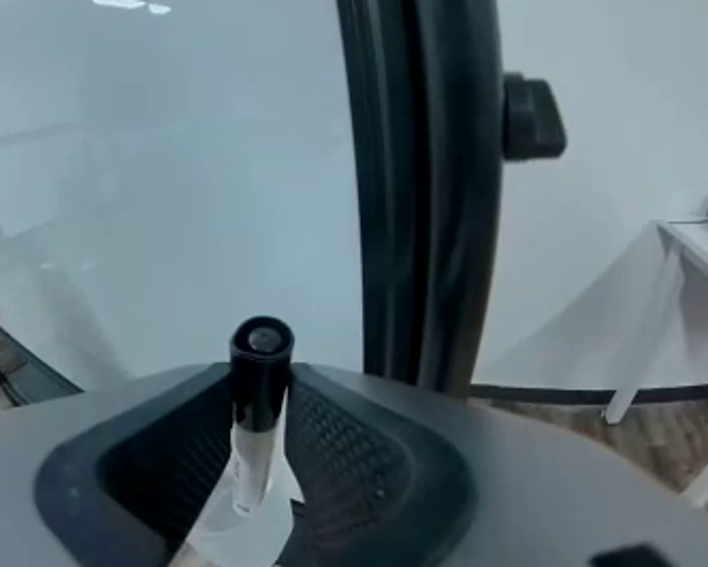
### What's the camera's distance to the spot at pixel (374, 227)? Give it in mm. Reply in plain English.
Measured from the camera, the spot at pixel (374, 227) is 106 mm away.

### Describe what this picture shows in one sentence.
A gripper with dark textured fingers holds a marker-like object with a black end in front of a glossy pale panel with a dark frame, with a white wall and a wood-look floor to the right.

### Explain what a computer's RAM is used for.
RAM temporarily holds the data and programs that a computer is actively using.

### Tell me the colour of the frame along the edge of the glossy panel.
The frame is black.

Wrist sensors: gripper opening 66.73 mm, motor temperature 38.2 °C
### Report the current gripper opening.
The gripper opening is 66.73 mm.

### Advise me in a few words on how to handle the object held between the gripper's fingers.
Grip its body gently but firmly.

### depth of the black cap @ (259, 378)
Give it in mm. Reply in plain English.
The distance from the camera to the black cap @ (259, 378) comes out to 100 mm.

